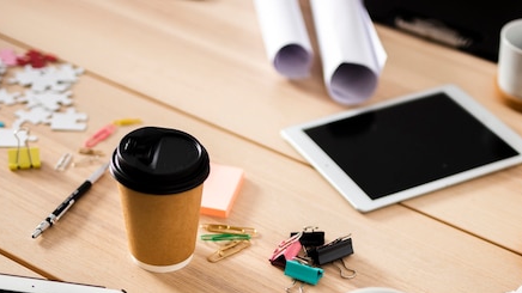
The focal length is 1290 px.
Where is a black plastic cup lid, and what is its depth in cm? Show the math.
Location: (159, 162)
Edges: (111, 159), (208, 163)
Apparent size = sqrt((208 - 111)**2 + (163 - 159)**2) = 97 px
Real size ~ 8.3 cm
Distance = focal length * real size / apparent size = 1290 * 8.3 / 97 = 110.4 cm
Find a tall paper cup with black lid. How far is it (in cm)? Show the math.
Location: (161, 194)
Edges: (158, 128), (163, 270)
Apparent size = sqrt((163 - 158)**2 + (270 - 128)**2) = 142 px
Real size ~ 12.3 cm
Distance = focal length * real size / apparent size = 1290 * 12.3 / 142 = 111.7 cm
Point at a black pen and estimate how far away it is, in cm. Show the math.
Location: (68, 201)
Edges: (32, 237), (107, 164)
Apparent size = sqrt((107 - 32)**2 + (237 - 164)**2) = 105 px
Real size ~ 9.8 cm
Distance = focal length * real size / apparent size = 1290 * 9.8 / 105 = 120.4 cm
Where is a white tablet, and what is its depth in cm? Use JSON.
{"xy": [408, 147], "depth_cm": 132.0}
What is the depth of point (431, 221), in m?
1.238
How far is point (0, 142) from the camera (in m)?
1.282
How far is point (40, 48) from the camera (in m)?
1.438
